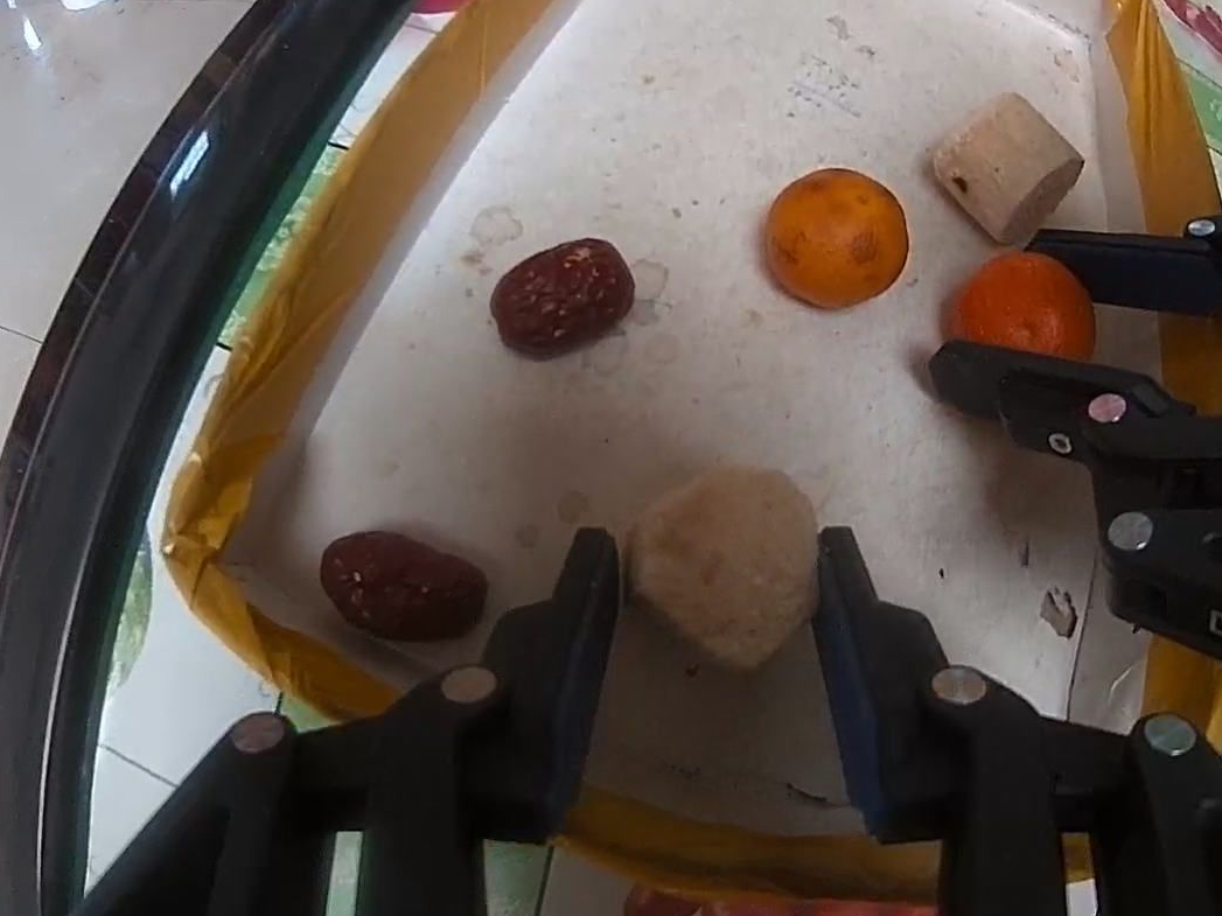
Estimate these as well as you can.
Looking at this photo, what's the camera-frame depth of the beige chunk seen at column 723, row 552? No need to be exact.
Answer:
11 cm
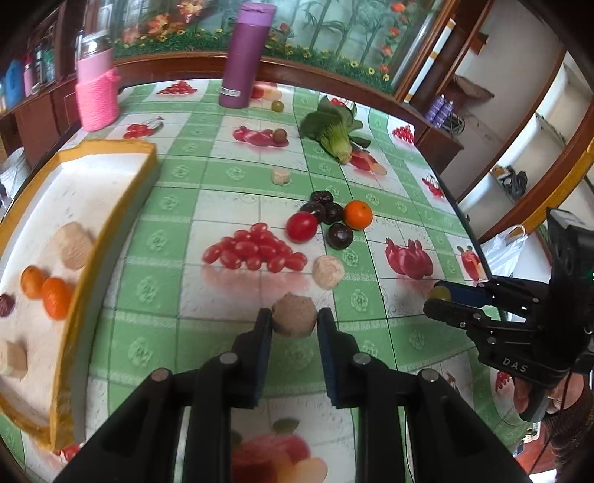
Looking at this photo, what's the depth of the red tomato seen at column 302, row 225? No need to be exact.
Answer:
20 cm
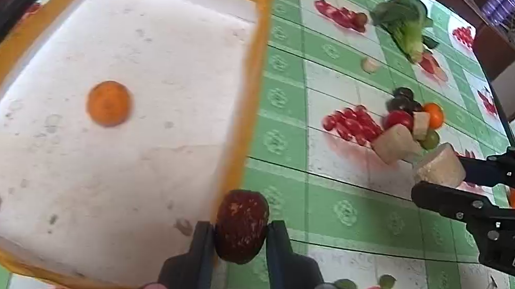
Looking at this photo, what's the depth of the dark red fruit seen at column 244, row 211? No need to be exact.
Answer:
12 cm
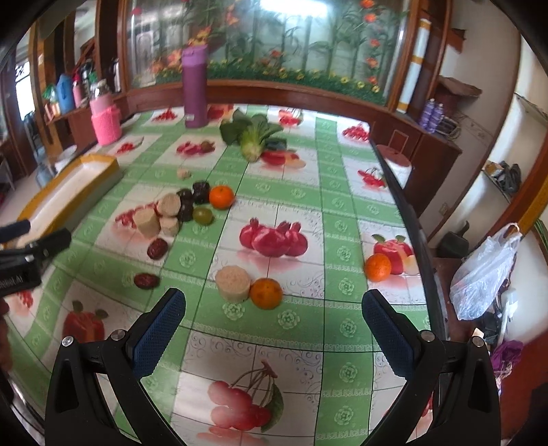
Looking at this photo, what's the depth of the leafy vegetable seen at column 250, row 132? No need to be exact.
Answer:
37 cm
